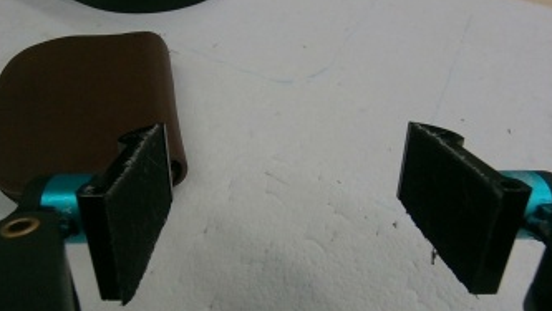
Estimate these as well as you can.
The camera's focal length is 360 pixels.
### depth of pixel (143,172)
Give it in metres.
0.090 meters.

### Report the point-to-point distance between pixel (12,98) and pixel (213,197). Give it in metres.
0.106 meters.

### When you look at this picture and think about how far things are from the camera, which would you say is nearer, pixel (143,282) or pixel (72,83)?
Pixel (143,282).

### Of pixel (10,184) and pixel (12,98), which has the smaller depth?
Pixel (10,184).

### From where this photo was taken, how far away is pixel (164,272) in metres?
0.146 meters.

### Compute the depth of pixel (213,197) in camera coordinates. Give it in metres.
0.170 meters.

